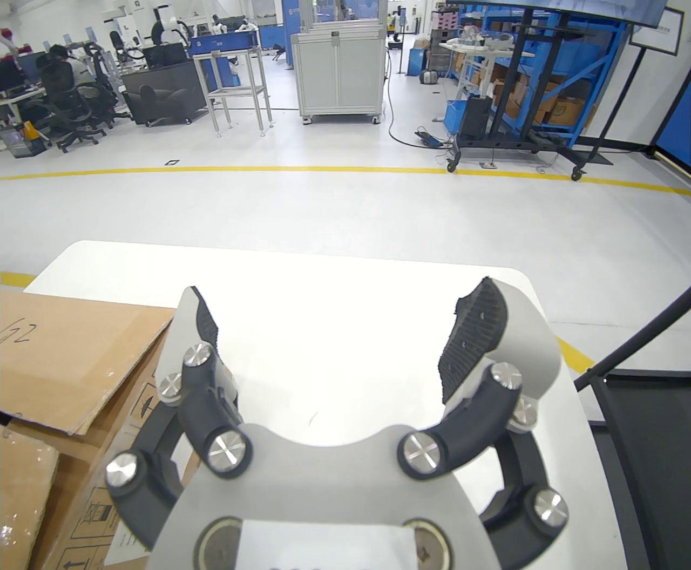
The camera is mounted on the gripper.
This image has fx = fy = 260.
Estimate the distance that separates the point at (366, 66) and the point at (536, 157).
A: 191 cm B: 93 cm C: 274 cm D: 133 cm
A
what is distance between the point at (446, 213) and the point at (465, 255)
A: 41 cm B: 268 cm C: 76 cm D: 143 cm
A
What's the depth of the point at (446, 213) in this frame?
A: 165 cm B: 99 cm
A
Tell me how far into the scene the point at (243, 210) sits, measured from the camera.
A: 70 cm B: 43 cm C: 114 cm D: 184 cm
D
